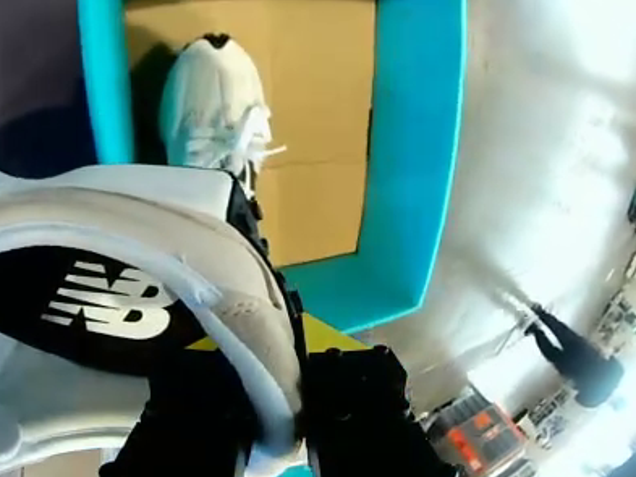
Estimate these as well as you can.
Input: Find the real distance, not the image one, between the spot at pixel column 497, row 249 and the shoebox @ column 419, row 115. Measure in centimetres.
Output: 222.6 cm
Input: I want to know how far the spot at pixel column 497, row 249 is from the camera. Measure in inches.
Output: 86.5 in
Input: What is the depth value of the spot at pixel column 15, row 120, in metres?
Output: 0.241 m
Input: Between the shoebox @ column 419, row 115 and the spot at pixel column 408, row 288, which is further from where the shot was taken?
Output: The spot at pixel column 408, row 288
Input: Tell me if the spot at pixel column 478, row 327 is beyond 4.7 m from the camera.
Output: No
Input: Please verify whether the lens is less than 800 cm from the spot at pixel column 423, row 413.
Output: Yes
